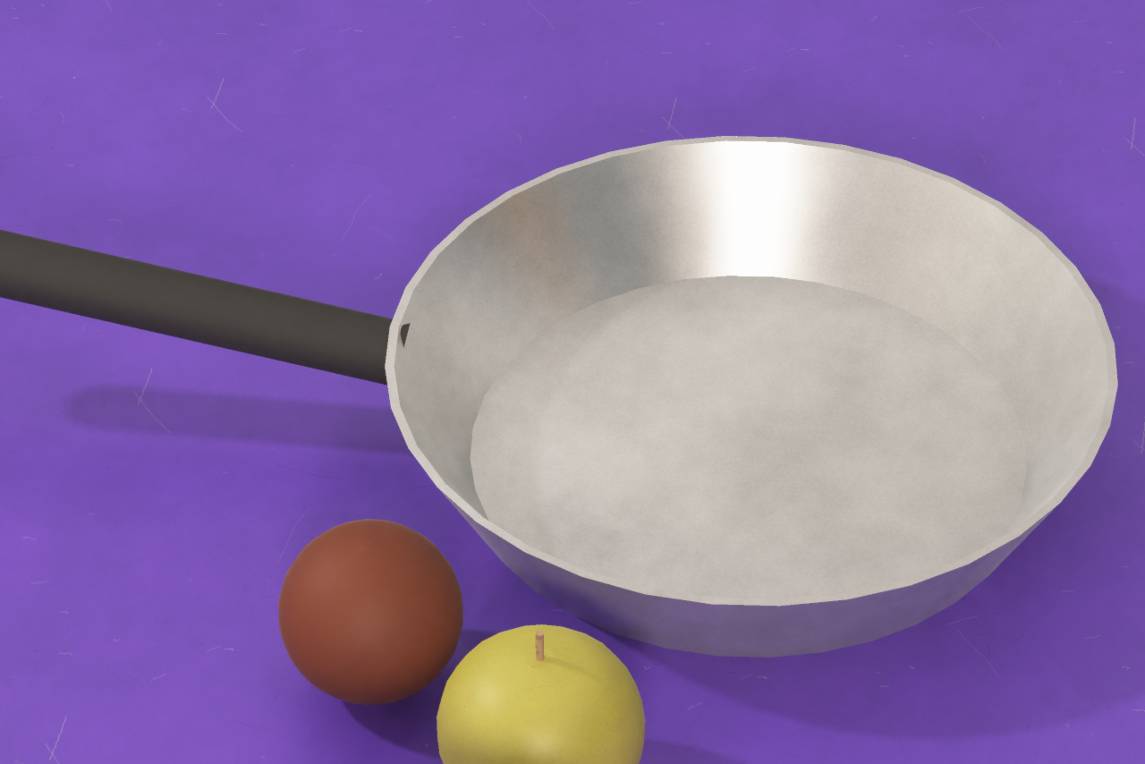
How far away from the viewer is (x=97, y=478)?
1.397 m

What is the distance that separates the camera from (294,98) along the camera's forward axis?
1.559 m

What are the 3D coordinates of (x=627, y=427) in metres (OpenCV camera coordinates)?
(0.019, 0.015, 1.409)

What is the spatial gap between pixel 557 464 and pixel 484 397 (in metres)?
0.043

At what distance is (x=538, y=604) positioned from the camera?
134.8 cm

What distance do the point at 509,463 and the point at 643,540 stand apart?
5.9 cm

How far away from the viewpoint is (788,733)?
1.303 meters

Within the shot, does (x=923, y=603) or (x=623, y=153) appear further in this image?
(x=623, y=153)

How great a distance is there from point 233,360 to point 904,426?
23.2 cm

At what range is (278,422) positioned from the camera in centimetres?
141.8

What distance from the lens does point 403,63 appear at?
5.168 feet

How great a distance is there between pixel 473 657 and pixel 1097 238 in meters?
0.348

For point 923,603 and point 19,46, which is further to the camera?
point 19,46

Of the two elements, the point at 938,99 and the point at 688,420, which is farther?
the point at 938,99

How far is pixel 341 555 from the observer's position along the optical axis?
50.52 inches

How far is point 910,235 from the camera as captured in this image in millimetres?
1452

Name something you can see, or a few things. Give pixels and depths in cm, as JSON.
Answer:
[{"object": "ball", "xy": [370, 612], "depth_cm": 127.5}]

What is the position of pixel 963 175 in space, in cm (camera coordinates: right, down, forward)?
(14.2, -7.5, 152.0)
